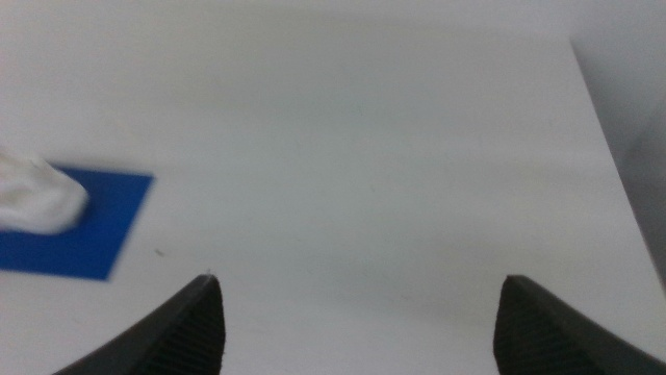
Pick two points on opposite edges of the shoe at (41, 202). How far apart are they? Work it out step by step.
Actual size ≈ 5.6 cm
Endpoints: (39, 234), (45, 161)
Size in pixels = √((45 − 39)² + (234 − 161)²) = 73 px
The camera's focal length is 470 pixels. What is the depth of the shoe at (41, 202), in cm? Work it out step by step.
Depth = focal length × actual size / size in pixels = 470 × 5.6 / 73 = 36.1 cm
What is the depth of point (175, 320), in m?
0.091
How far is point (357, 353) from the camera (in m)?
0.306
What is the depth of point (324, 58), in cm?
54.6
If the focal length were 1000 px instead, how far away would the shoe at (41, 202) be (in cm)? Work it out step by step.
Depth = focal length × actual size / size in pixels = 1000 × 5.6 / 73 = 76.7 cm
